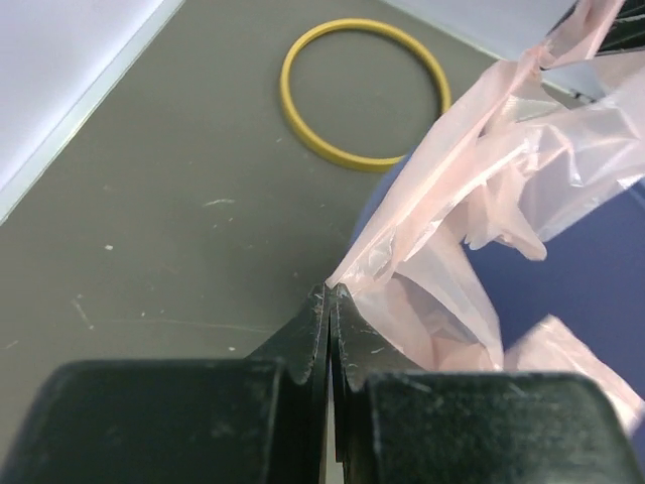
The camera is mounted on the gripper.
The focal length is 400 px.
**what depth is pixel [52, 216] at
Report lengths in mm.**
456 millimeters

**what depth is pixel [38, 145] at
Report lengths in mm.**
481 millimeters

**what depth is pixel [326, 295] at
Report lengths in mm.**
129 millimeters

**what depth is pixel [571, 421] at
Report lengths in mm.**
31 millimeters

**what depth is pixel [401, 256] at
Report lengths in mm.**
155 millimeters

